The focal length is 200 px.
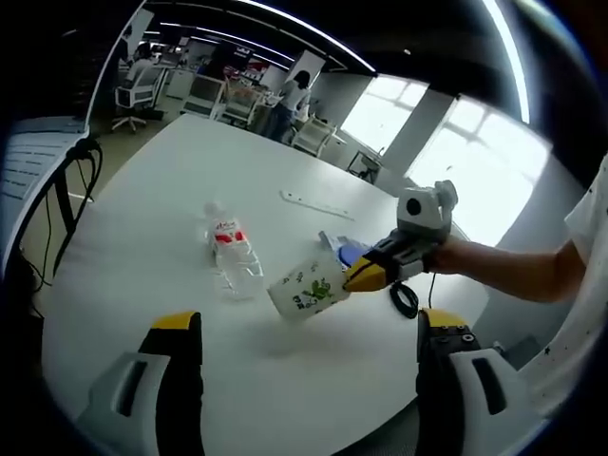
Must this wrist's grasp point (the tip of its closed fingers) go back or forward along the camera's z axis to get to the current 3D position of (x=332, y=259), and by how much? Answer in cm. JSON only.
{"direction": "forward", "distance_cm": 9.8}

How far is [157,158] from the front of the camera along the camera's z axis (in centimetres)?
38.6

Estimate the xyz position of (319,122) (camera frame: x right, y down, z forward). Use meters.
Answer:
(0.156, -1.603, 2.802)

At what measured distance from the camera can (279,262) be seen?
36.0 centimetres

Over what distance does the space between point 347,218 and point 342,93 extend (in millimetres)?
5111

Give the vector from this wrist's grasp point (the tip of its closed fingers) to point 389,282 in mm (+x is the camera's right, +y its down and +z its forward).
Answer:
(97, 17, 94)

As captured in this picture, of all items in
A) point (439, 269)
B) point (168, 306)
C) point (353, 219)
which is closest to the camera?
point (168, 306)

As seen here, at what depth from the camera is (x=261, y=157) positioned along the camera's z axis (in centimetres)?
73.0

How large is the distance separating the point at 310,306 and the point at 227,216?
193mm

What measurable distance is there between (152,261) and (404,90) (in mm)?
4299

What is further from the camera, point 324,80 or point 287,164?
point 324,80

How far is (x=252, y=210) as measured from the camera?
0.439 m

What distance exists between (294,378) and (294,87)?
3.022m

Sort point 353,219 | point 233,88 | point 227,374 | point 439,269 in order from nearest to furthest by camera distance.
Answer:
1. point 227,374
2. point 439,269
3. point 353,219
4. point 233,88

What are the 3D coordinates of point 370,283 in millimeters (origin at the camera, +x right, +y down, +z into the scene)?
(69, 66, 213)

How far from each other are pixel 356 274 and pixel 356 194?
81.2cm

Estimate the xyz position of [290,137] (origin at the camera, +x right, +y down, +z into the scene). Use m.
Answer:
(-0.305, -1.392, 2.927)

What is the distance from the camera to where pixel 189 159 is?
464mm

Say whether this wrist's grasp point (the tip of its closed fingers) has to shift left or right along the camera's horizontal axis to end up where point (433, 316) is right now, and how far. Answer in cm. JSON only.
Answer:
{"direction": "right", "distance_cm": 7.2}

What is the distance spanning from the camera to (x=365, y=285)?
0.213 meters

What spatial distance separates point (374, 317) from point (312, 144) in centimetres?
294.5

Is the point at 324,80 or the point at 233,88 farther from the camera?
the point at 324,80

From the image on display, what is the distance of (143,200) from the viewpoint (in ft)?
0.910

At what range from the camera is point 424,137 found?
2.482 meters

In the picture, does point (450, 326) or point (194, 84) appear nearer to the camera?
point (450, 326)

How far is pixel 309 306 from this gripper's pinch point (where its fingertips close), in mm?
91

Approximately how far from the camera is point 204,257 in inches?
10.98
